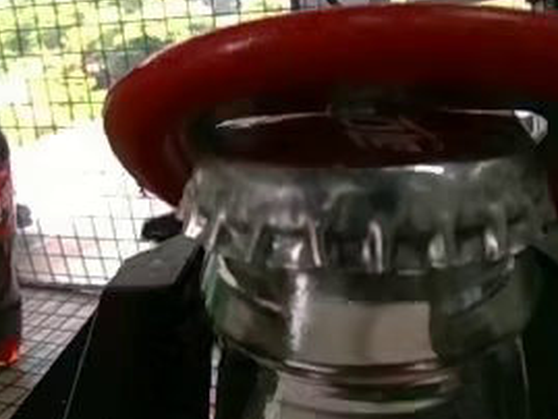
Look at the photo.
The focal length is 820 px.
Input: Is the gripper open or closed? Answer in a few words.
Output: Can't tell from this view
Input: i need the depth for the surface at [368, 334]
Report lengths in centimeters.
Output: Approximately 7.1 cm.
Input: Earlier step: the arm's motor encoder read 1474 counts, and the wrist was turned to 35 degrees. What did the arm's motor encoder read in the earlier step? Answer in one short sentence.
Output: The motor encoder read 1474 counts.
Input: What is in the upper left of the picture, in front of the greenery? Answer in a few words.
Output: A wire mesh screen
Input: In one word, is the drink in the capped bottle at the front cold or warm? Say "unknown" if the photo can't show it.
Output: Unknown
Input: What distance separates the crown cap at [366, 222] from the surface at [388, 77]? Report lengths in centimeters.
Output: Approximately 1.2 cm.
